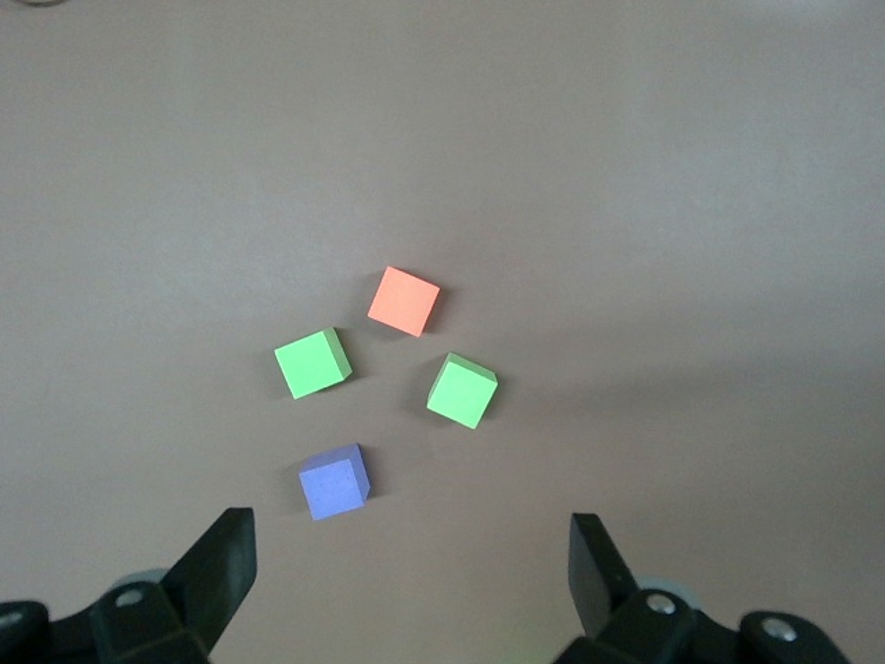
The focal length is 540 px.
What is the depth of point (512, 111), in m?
0.627
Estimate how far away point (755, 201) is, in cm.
64.3
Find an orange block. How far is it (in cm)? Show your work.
Position in the image: (404, 300)
Edge pixels: (378, 291), (429, 312)
Apparent size = sqrt((429 - 378)^2 + (312 - 291)^2) = 55 px
Real size: about 6.0 cm
Depth = focal length * real size / apparent size = 540 * 6.0 / 55 = 58.9 cm
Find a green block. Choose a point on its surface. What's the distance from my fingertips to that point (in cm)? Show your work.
Where the fingertips would meet: pixel (413, 540), depth: about 16.4 cm
Green block: pixel (462, 390), depth: about 59.1 cm
Forward = object depth - fingertip depth = 59.1 - 16.4 = 42.7 cm
Right of the fingertips: about 2.8 cm
Down from the fingertips: about -0.4 cm
Straight-line distance = sqrt(forward^2 + right^2 + down^2) = sqrt(42.7^2 + 2.8^2 + (-0.4)^2) = 42.8 cm
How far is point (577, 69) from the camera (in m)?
0.624
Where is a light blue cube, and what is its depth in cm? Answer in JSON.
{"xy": [333, 476], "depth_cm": 60.6}
